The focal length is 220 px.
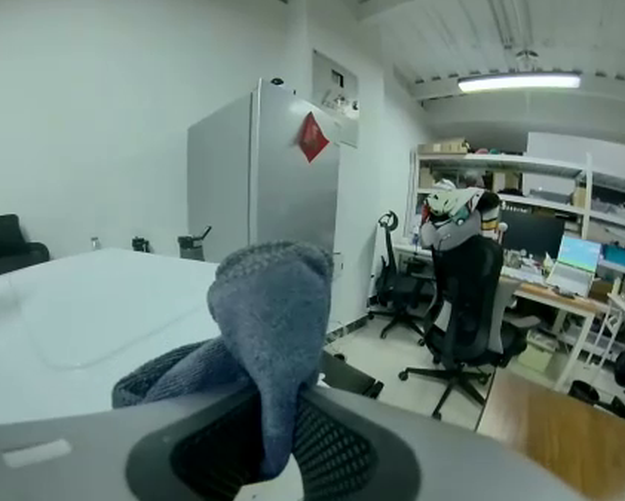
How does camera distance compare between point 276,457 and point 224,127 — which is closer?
point 276,457

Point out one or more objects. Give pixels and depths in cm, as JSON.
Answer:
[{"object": "cloth", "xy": [273, 317], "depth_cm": 8.7}]

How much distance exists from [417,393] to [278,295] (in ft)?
5.436

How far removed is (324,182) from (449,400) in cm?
153.1

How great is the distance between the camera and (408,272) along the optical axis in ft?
7.793

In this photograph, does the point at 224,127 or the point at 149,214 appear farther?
the point at 149,214

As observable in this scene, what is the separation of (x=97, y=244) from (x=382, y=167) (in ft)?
6.896

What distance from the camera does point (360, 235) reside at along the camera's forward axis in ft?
6.067

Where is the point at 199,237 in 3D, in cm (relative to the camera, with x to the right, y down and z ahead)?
(-32.9, -4.4, 60.7)

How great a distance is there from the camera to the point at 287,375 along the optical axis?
0.081m

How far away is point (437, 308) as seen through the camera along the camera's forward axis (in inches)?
50.88

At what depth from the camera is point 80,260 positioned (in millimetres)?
280

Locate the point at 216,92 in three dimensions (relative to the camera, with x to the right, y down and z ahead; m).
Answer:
(-0.519, -0.914, 1.078)

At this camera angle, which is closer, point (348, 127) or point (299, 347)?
point (299, 347)

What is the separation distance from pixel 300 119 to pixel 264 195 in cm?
33.7

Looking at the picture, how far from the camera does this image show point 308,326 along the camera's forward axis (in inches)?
3.61

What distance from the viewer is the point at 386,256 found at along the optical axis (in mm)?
2230

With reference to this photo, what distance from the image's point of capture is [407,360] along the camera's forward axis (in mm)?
1624
